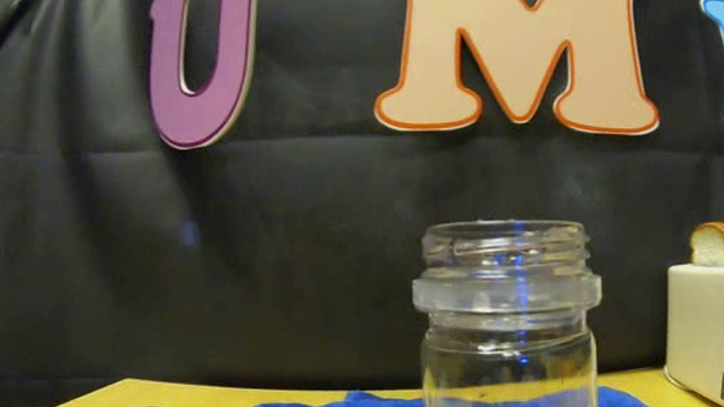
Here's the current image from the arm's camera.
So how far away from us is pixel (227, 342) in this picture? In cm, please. 52.5
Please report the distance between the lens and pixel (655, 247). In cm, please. 45.9
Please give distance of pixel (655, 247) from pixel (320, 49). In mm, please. 502
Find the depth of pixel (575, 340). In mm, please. 74
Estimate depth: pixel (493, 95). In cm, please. 49.1
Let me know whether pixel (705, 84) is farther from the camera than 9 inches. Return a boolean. true
